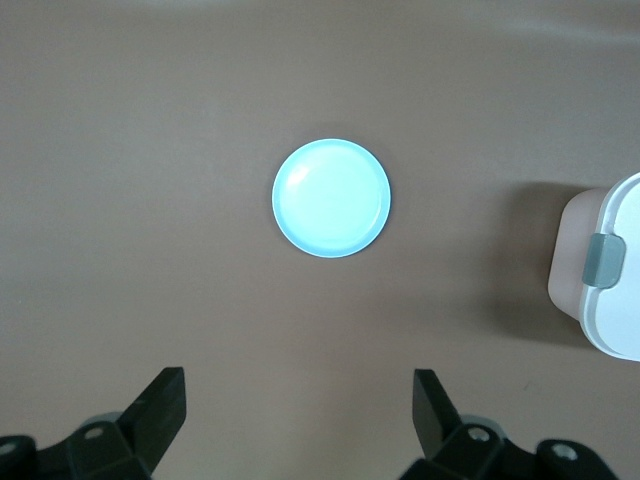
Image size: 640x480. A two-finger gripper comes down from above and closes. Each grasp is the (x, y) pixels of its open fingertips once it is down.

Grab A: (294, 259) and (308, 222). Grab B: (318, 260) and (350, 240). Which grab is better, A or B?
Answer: A

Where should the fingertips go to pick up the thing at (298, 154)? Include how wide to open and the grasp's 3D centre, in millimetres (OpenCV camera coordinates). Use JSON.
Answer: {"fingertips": [[333, 180], [338, 134]], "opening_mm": 72, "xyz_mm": [20, -137, 614]}

